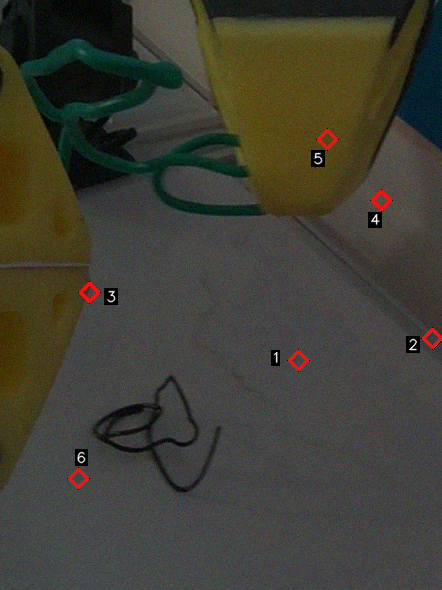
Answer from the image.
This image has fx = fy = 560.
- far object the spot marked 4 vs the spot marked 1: The spot marked 4
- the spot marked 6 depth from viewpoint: 309 mm
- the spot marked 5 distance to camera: 108 mm
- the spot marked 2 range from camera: 573 mm
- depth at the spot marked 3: 399 mm
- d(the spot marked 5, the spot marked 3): 313 mm
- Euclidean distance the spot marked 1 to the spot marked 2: 207 mm
